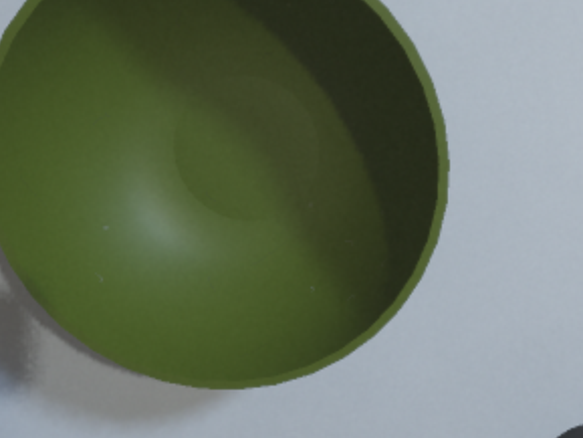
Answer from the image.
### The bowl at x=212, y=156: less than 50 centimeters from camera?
yes

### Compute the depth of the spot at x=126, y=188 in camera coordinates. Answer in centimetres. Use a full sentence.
From the lens, the spot at x=126, y=188 is about 23.8 centimeters away.

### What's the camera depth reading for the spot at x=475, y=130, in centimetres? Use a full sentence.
Relative to the camera, the spot at x=475, y=130 sits at a depth of 22.8 centimeters.

